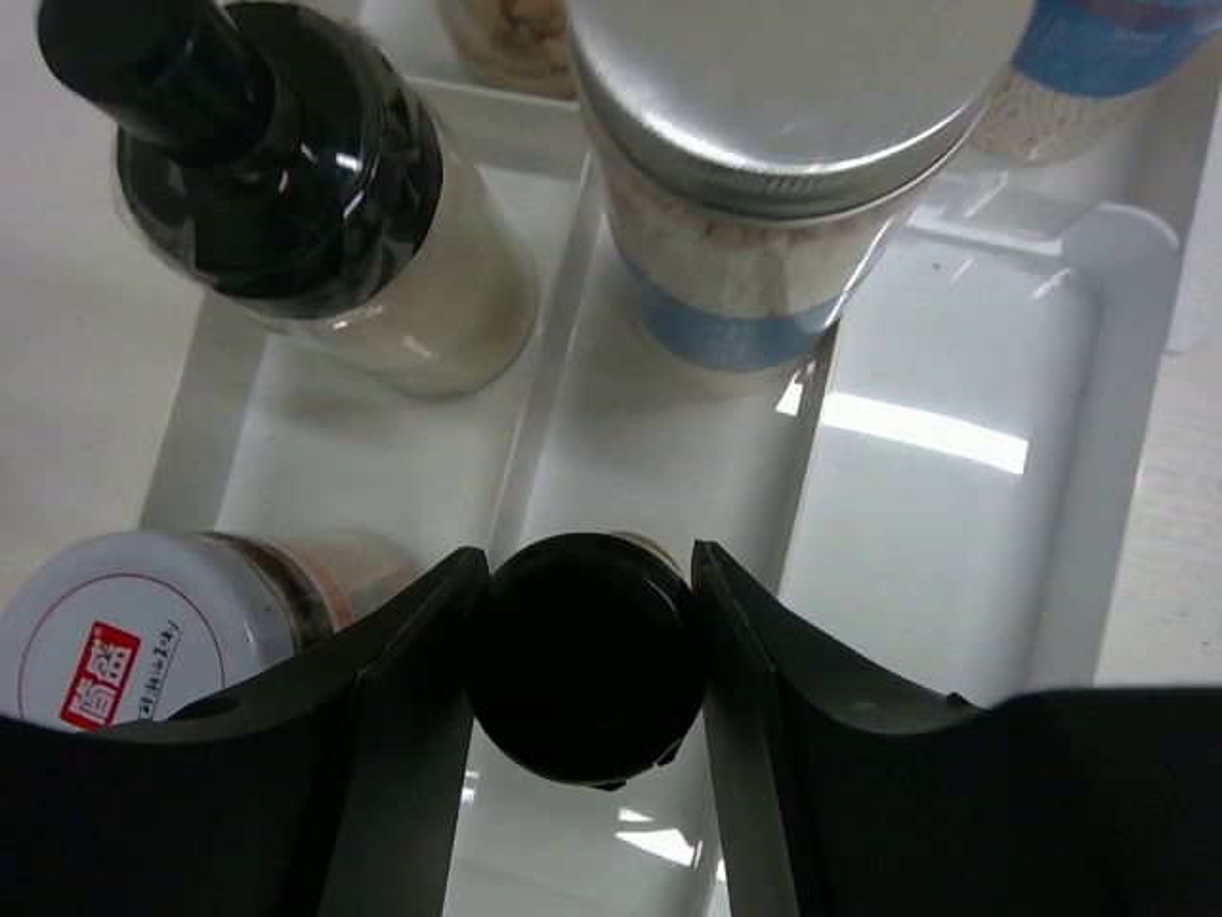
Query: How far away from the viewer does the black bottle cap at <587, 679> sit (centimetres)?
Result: 11.8 cm.
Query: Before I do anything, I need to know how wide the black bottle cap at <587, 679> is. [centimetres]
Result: 3.7 cm.
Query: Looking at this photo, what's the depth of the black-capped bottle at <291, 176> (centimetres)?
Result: 13.1 cm.
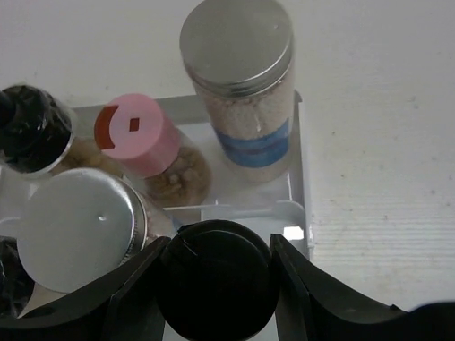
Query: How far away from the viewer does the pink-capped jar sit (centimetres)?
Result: 21.7 cm.
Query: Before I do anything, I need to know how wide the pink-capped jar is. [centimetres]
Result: 4.4 cm.
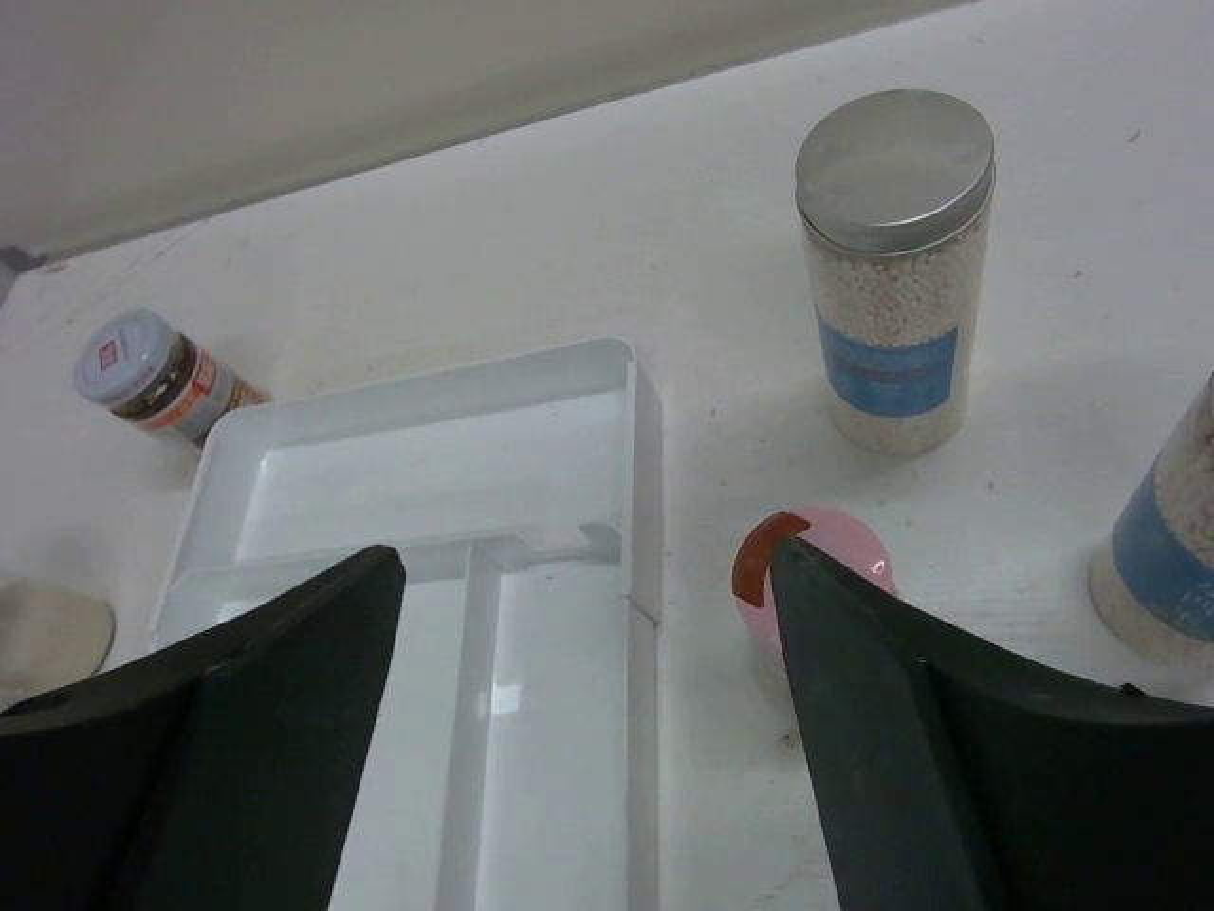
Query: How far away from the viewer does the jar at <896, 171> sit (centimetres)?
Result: 22.2 cm.
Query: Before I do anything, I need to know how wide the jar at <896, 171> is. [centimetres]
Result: 5.5 cm.
